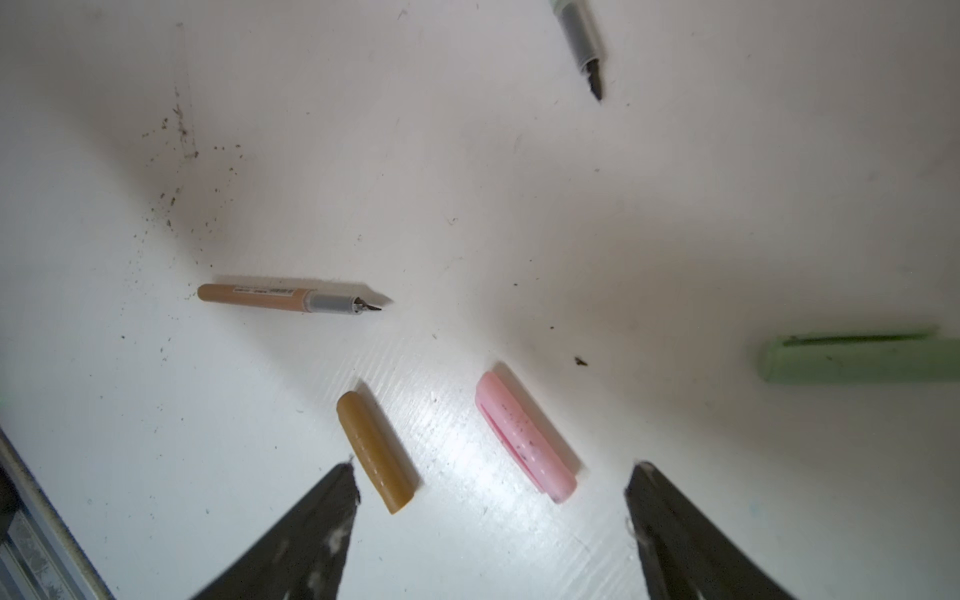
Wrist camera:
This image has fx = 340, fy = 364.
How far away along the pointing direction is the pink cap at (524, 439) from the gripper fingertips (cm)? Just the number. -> 4.1
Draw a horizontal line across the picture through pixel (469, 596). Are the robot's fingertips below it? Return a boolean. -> false
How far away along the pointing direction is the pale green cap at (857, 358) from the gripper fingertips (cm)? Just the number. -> 3.5
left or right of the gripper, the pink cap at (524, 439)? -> right
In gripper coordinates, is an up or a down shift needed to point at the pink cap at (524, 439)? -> down
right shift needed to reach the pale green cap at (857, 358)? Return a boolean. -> true
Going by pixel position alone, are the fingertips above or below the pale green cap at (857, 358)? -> below
